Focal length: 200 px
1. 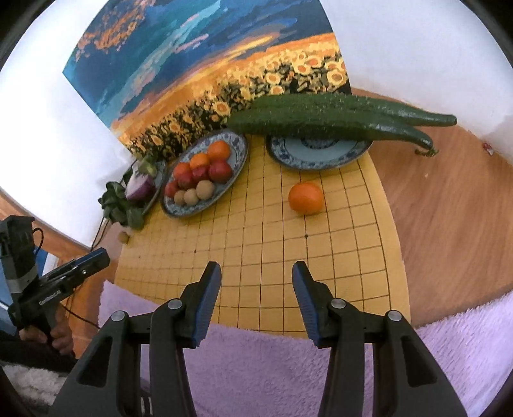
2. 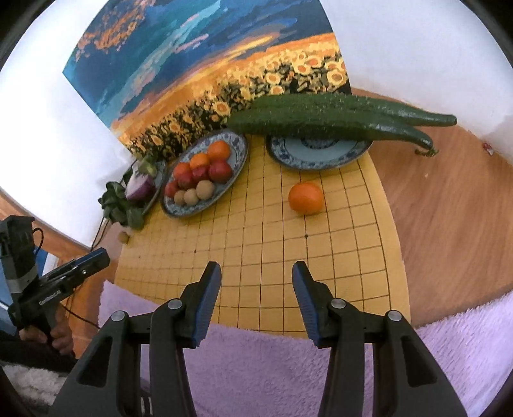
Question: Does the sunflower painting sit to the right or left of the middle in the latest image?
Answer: left

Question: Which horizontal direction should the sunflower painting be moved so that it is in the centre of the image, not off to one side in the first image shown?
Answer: right

